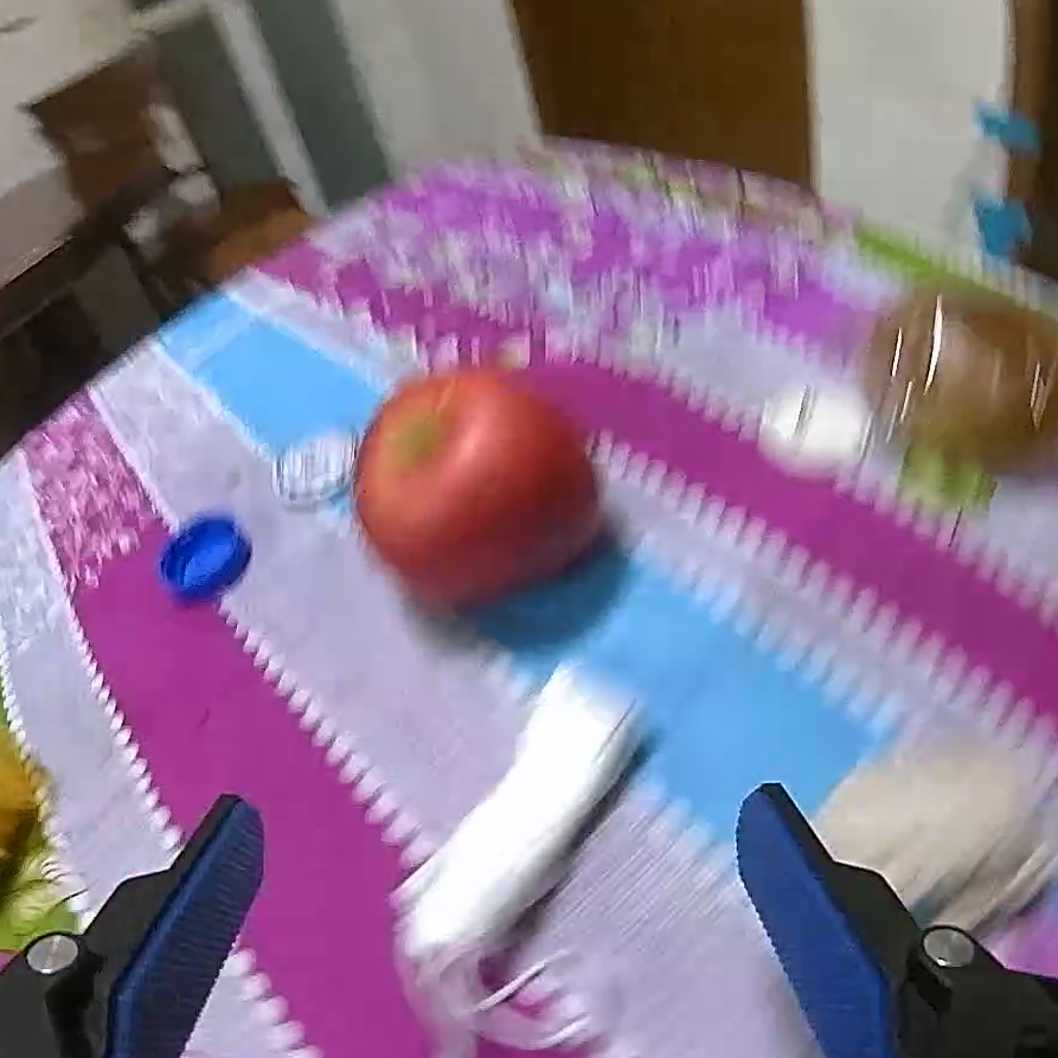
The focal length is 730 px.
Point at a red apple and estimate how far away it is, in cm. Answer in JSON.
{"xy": [480, 483], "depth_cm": 20.4}
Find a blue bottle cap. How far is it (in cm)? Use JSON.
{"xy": [204, 557], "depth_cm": 28.8}
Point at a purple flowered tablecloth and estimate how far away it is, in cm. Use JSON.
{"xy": [1031, 608], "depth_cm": 19.6}
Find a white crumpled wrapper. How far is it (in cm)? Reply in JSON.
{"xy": [533, 821], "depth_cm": 18.0}
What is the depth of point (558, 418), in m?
0.214
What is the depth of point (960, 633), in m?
0.198
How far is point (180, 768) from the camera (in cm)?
23.7
